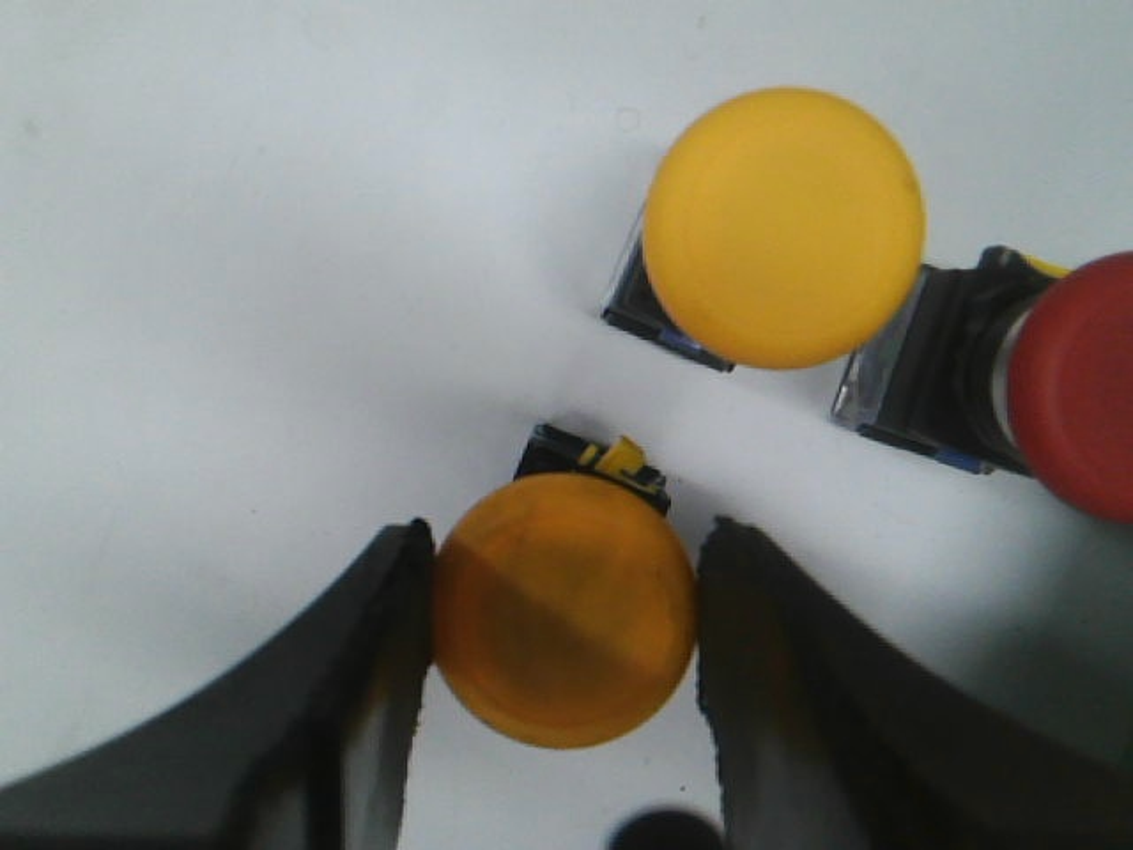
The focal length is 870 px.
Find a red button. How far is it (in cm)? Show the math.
Position in the image: (1071, 362)
Endpoints: (1071, 275), (1071, 502)
Size in the image = 502 − 275 = 227 px
Real size ≈ 3.2 cm
Depth = focal length × real size / size in the image = 870 × 3.2 / 227 = 12.3 cm
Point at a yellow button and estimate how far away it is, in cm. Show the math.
Position in the image: (785, 234)
Endpoints: (645, 228), (923, 228)
Size in the image = 923 − 645 = 278 px
Real size ≈ 3.8 cm
Depth = focal length × real size / size in the image = 870 × 3.8 / 278 = 11.9 cm
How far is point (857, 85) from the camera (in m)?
0.194
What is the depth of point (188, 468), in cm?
19.3
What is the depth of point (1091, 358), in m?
0.120
